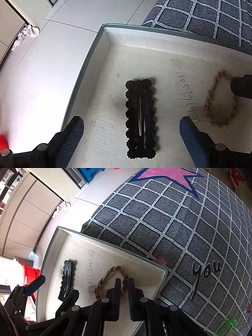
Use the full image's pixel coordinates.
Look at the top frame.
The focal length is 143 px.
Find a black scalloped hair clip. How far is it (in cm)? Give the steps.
Pixel: (141, 120)
Opposite edges: (126, 119), (155, 118)
Size in the image = √((155 − 126)² + (119 − 118)²) = 29 px
Real size ≈ 2.9 cm
Depth = focal length × real size ÷ size in the image = 143 × 2.9 ÷ 29 = 14.3 cm
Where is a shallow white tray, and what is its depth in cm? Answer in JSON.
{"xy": [106, 50], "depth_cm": 17.3}
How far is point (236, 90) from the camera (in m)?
0.12
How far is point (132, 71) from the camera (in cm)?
16.5
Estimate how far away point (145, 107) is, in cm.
14.3
